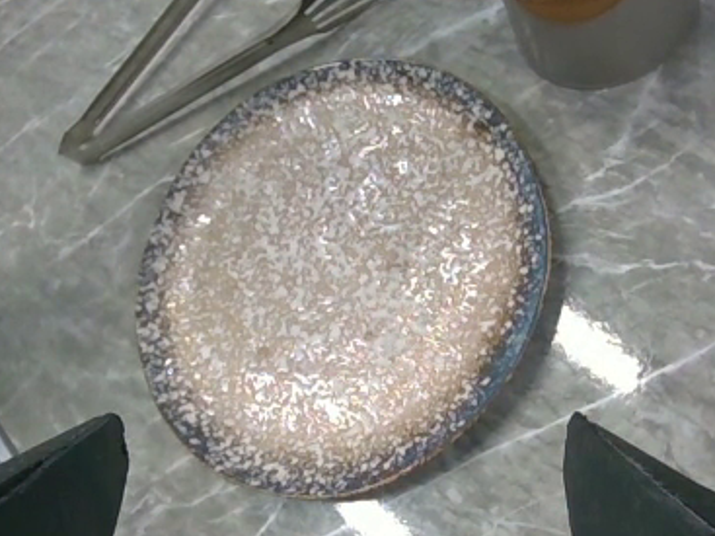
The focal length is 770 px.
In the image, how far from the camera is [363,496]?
42.8 centimetres

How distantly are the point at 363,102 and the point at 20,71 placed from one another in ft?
1.15

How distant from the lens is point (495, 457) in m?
0.41

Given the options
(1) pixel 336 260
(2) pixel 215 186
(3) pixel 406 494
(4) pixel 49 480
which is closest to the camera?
(4) pixel 49 480

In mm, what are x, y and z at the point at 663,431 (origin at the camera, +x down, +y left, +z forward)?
(82, -153, 375)

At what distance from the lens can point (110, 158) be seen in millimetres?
601

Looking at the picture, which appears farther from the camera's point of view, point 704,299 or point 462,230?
point 462,230

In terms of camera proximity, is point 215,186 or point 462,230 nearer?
point 462,230

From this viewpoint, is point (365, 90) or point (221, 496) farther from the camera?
point (365, 90)

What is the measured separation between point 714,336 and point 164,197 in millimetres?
356

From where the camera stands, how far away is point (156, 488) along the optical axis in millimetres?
488

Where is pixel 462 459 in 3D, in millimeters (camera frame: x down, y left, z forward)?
(105, -58, 412)

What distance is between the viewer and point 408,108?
48.6 cm

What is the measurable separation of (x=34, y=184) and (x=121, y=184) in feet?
0.31

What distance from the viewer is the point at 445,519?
0.41 metres

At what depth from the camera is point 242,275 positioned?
50.1 centimetres

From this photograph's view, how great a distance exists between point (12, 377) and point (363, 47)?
0.35 meters

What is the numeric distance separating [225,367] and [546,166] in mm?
231

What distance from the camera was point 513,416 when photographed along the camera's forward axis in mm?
408

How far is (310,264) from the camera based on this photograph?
0.48 m

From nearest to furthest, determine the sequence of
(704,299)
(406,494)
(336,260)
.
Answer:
(704,299), (406,494), (336,260)

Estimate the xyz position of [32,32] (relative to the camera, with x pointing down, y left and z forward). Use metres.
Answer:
(-0.205, 0.284, 0.691)

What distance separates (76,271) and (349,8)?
0.27 meters
